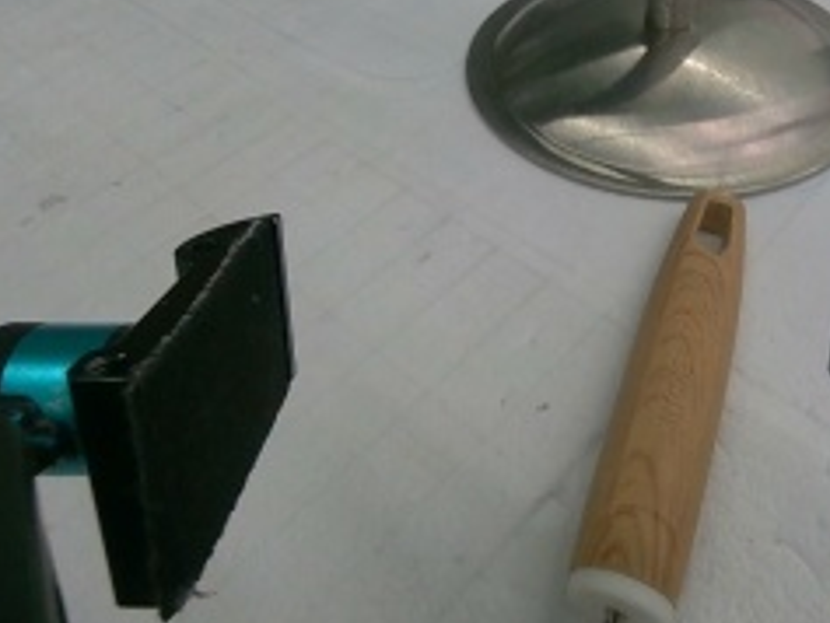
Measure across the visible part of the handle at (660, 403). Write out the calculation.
Real size ≈ 2.2 cm
Opposite edges: (620, 393), (718, 418)
Apparent size = sqrt((718 - 620)^2 + (418 - 393)^2) = 101 px
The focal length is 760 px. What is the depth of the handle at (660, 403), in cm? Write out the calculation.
Depth = focal length * real size / apparent size = 760 * 2.2 / 101 = 16.6 cm
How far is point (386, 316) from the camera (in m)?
0.21
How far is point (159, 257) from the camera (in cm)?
22.6
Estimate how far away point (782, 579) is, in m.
0.15
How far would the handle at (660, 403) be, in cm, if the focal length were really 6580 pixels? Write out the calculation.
Depth = focal length * real size / apparent size = 6580 * 2.2 / 101 = 143.3 cm
